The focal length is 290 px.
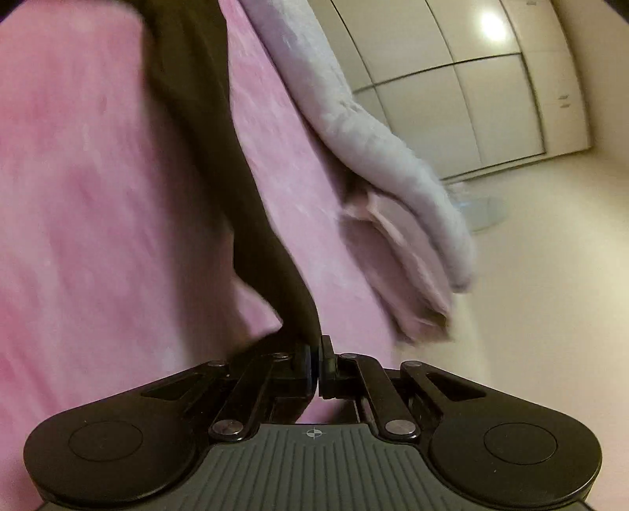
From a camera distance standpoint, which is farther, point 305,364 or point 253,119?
point 253,119

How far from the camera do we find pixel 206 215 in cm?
18.6

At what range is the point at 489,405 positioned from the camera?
60mm

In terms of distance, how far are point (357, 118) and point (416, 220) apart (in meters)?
0.251

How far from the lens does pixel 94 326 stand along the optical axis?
0.107m

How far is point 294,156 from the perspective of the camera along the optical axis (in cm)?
42.7

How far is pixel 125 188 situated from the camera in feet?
0.462

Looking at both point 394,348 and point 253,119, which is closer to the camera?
point 253,119

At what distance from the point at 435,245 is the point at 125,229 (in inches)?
24.06

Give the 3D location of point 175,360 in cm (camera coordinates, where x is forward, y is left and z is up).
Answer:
(14.7, 8.2, -5.0)

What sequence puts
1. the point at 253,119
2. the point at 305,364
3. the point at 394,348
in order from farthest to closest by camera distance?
the point at 394,348
the point at 253,119
the point at 305,364

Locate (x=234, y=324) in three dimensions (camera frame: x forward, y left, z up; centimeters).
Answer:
(17.9, 5.4, -3.4)

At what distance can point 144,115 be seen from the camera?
14.7 centimetres

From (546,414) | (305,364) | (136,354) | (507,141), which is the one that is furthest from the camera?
(507,141)

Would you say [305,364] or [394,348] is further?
[394,348]

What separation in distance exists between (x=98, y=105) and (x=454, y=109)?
5.558 feet

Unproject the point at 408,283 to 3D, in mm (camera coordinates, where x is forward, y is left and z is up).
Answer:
(612, -197, -25)

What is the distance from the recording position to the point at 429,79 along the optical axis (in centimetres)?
124.7

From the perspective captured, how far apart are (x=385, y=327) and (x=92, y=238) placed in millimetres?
562

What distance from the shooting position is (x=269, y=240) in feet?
0.509

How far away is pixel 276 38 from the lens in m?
0.439

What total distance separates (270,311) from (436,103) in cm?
161.6

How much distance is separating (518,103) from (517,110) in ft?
0.150
